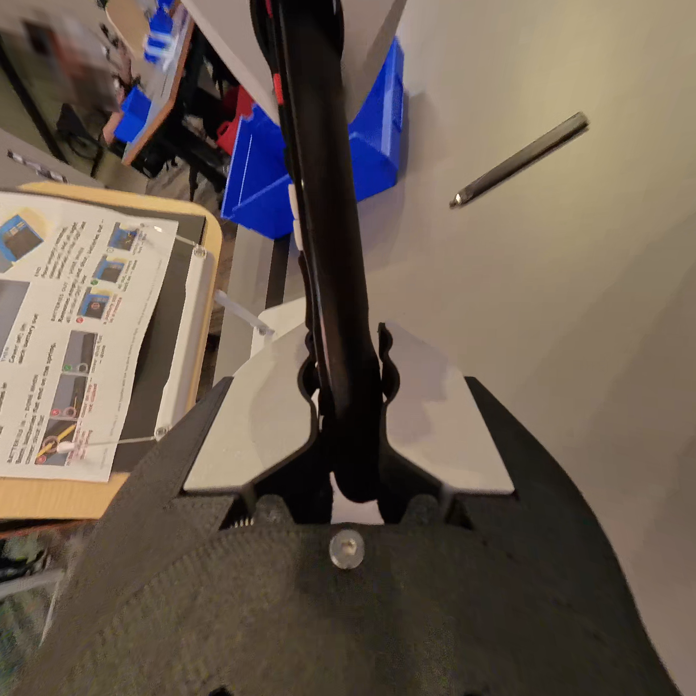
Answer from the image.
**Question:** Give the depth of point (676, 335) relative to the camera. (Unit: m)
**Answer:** The estimated depth of point (676, 335) from the camera is 0.214 m.

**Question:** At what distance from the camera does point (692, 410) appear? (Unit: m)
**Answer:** Measured from the camera, point (692, 410) is 0.201 m away.

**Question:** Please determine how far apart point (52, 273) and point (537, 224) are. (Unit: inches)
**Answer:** The actual distance between point (52, 273) and point (537, 224) is close to 19.5 in.

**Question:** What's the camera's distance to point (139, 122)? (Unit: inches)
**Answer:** Point (139, 122) sits 76.5 in from the camera.

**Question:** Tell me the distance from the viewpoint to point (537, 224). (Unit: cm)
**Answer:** Point (537, 224) has a depth from the camera of 28.9 cm.

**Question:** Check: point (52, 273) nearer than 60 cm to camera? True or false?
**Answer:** true

